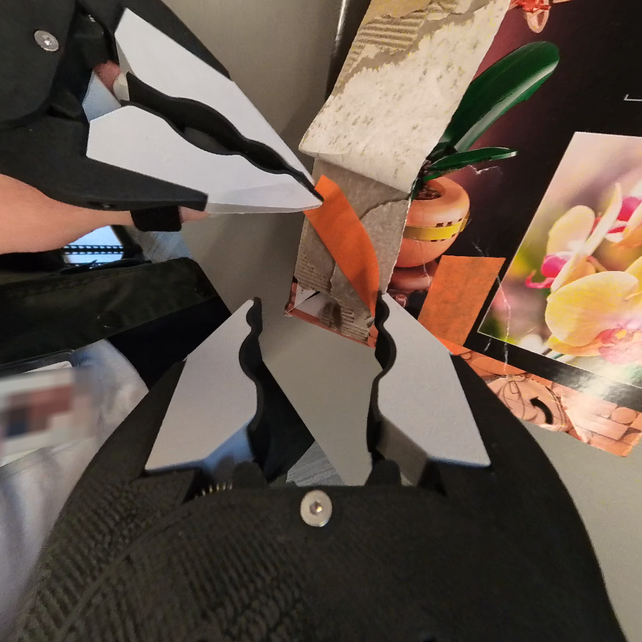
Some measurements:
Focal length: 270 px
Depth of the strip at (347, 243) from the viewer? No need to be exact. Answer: Around 15 cm.
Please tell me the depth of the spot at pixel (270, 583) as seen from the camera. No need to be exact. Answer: The camera is 4 cm from the spot at pixel (270, 583).
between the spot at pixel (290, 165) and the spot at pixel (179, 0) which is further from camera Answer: The spot at pixel (179, 0) is the more distant one.
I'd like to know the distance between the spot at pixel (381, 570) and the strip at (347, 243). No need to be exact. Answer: roughly 14 cm
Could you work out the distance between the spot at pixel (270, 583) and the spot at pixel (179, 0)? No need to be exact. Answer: 41 cm or so.
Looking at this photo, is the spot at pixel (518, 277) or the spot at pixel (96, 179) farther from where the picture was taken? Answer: The spot at pixel (518, 277), by depth.
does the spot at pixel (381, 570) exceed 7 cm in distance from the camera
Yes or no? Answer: No.
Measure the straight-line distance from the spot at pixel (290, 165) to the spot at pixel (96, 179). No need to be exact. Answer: Straight line: 8 cm.
